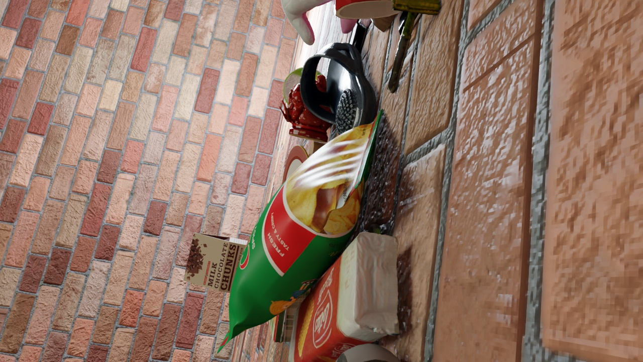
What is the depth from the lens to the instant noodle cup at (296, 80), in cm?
102.8
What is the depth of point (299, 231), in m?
0.454
